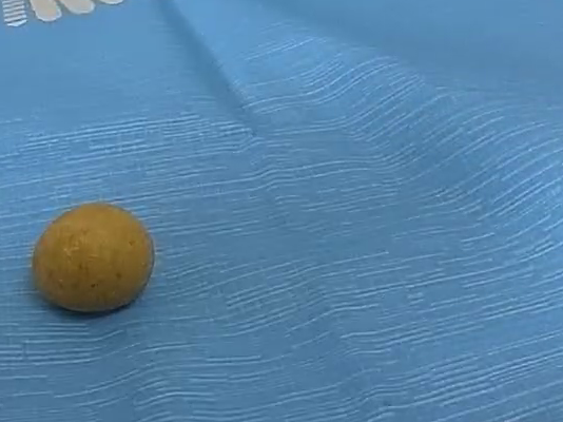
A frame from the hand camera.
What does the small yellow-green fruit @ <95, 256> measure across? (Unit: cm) 2.7
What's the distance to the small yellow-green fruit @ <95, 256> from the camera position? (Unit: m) 0.169
